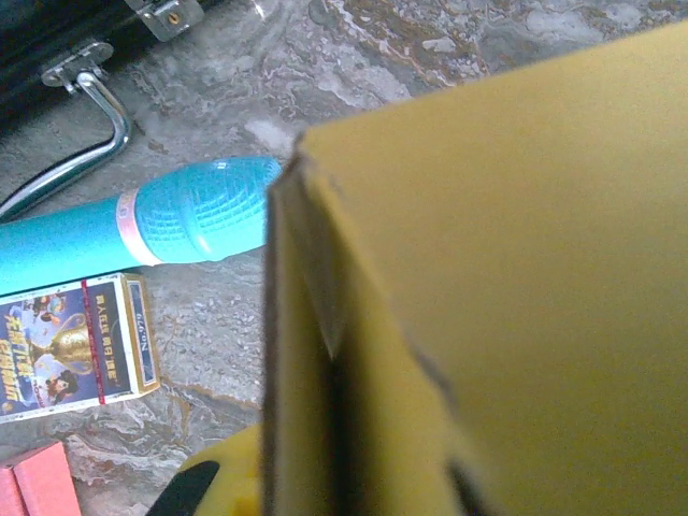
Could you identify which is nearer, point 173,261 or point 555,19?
point 173,261

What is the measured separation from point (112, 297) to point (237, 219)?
0.257ft

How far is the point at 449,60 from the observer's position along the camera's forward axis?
21.6 centimetres

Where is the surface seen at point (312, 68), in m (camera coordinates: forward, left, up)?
(0.220, 0.019, 0.100)

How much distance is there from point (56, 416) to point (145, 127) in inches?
6.24

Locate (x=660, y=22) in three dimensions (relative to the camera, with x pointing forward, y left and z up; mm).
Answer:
(211, -157, 119)

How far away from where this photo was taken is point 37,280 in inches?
7.69

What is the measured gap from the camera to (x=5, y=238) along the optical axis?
7.49 inches

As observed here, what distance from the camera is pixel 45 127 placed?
22.2 cm

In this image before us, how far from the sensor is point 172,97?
0.224 metres

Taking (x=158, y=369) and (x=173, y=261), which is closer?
(x=173, y=261)

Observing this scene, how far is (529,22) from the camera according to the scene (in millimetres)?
215

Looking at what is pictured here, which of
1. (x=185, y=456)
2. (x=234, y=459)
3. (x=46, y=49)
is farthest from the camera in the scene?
(x=185, y=456)

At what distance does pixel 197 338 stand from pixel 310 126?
0.123 meters

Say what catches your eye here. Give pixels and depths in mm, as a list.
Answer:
- card pack (76, 345): 199 mm
- teal microphone (194, 215): 175 mm

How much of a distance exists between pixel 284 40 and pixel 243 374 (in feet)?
0.576

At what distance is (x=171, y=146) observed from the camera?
0.222 metres

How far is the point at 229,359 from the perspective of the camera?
8.40 inches
